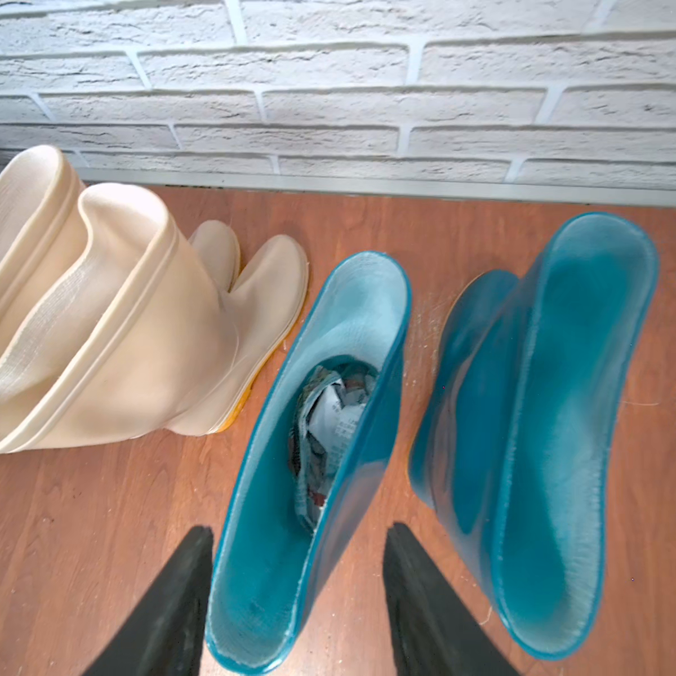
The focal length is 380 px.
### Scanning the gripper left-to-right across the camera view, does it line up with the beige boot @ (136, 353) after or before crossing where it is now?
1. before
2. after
1. before

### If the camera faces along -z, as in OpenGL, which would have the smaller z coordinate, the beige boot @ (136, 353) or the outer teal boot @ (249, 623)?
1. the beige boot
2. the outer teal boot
1. the beige boot

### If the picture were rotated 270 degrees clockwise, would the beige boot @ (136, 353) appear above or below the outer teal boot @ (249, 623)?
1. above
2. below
2. below

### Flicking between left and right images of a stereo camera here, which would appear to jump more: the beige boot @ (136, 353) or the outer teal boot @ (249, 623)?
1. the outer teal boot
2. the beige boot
1. the outer teal boot

